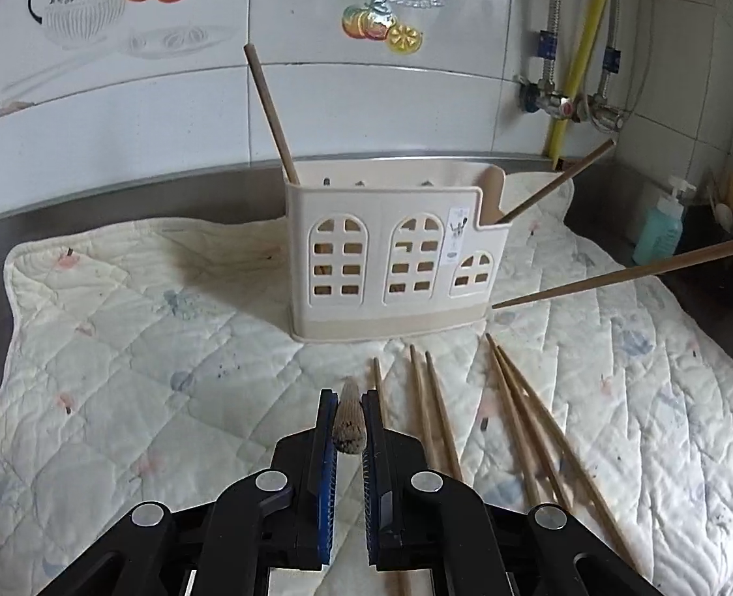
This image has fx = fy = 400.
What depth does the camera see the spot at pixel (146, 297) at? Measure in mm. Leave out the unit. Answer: 374
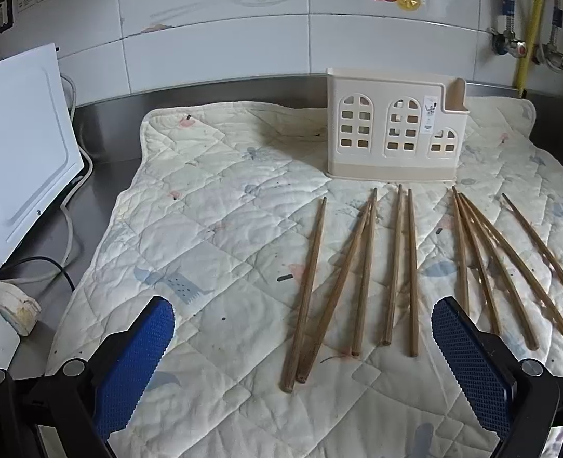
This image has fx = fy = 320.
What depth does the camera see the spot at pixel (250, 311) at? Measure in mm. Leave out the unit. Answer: 261
